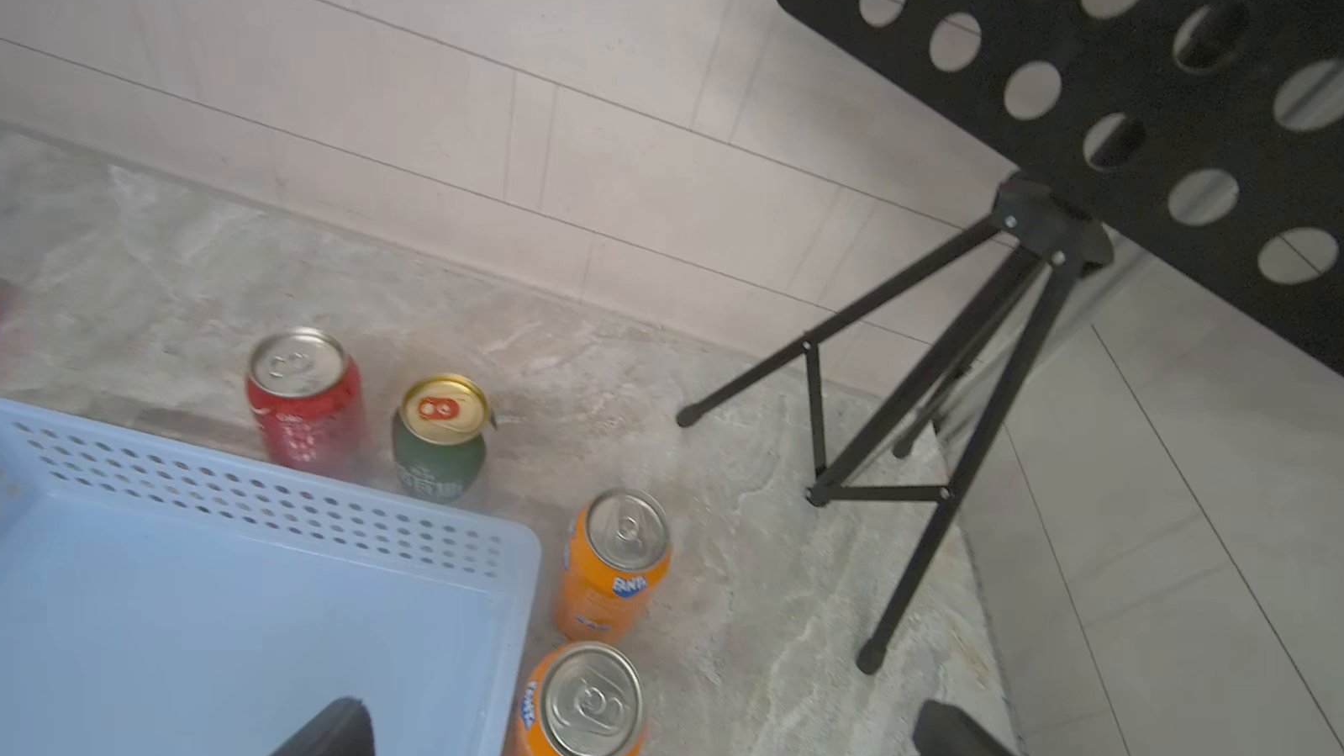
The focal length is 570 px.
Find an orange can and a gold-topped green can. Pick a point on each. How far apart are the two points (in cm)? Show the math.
Orange can: at (578, 716), depth ≈ 27.7 cm
Gold-topped green can: at (444, 414), depth ≈ 36.2 cm
Offset across the image ≈ 16.6 cm
Depth offset = 36.2 − 27.7 = 8.5 cm
Straight-line distance = √(offset across the image² + depth offset²) = √(16.6² + 8.5²) = 18.6 cm
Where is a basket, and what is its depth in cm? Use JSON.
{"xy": [124, 596], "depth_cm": 35.7}
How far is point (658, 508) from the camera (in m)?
0.362
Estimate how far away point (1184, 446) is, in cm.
43.7
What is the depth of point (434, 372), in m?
0.525
